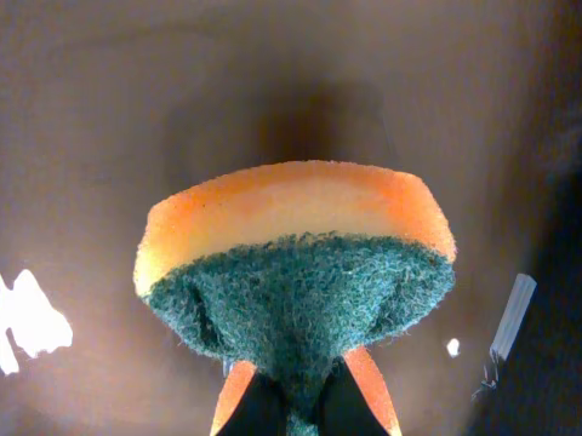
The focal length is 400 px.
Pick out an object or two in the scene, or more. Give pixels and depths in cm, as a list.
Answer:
- sponge (296,260): 6.5 cm

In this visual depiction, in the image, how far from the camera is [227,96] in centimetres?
10.1

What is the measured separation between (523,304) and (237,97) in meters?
0.108

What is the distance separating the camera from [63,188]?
0.109 metres

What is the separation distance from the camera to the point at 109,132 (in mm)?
104

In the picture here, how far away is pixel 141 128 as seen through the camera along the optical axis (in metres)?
0.104

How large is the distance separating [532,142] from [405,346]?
76mm

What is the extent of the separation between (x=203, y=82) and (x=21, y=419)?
0.134 m

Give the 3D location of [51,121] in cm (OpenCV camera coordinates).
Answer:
(-6.1, -2.5, 10.2)

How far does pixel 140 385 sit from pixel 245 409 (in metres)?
0.091

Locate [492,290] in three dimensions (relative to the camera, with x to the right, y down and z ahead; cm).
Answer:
(6.6, 2.3, 12.5)

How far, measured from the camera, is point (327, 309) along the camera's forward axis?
0.234 feet

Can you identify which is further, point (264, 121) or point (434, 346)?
point (434, 346)

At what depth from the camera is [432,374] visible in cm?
13.9

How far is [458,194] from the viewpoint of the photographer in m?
0.112

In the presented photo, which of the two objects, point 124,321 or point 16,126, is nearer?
point 16,126

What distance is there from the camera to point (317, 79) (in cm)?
10.0

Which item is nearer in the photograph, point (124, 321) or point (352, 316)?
point (352, 316)
